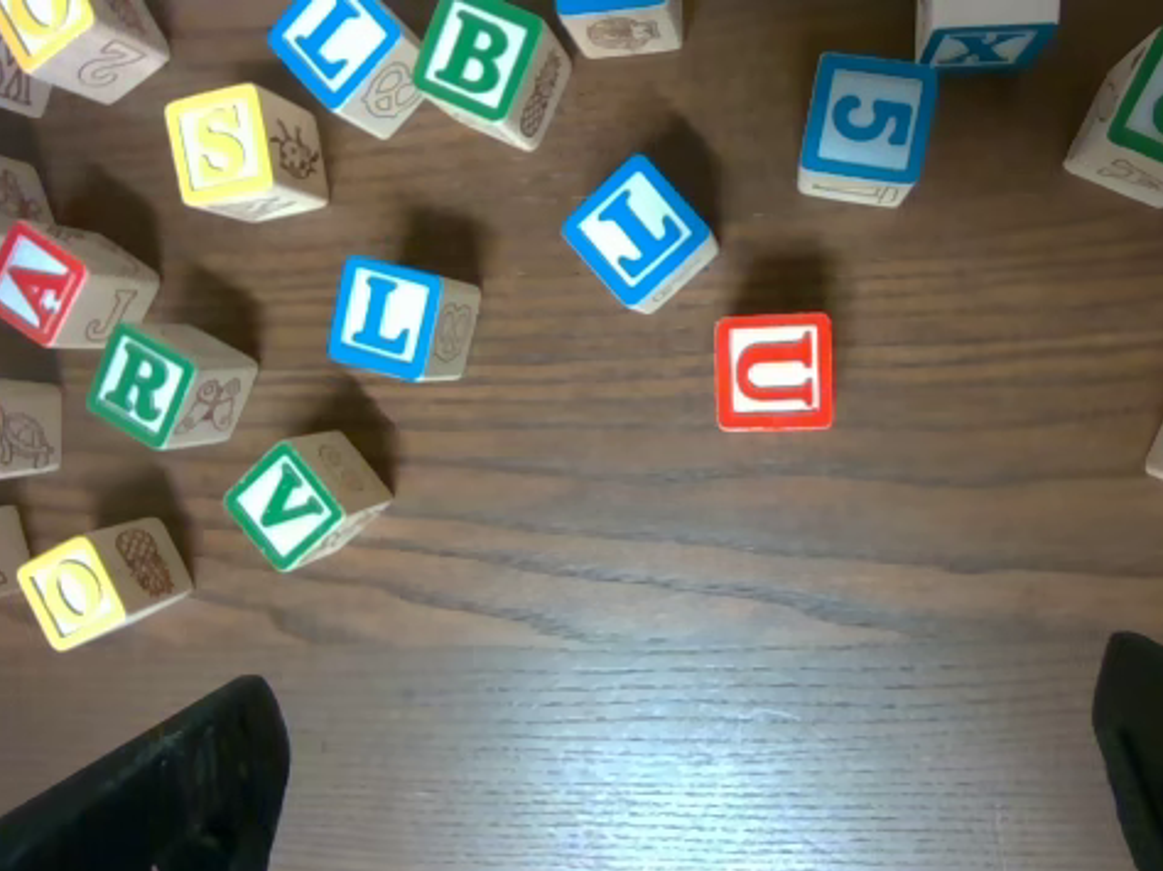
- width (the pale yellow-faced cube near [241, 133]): 0.04 m.
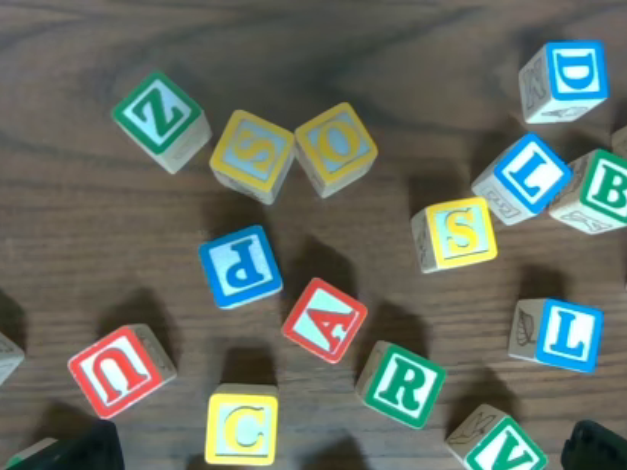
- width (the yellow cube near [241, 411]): 0.03 m.
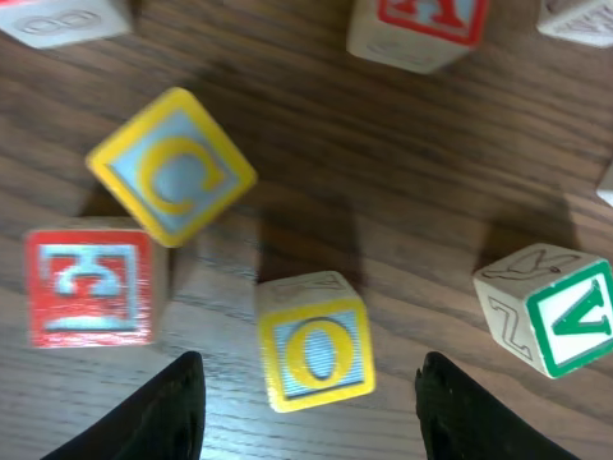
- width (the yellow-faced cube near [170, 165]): 0.03 m.
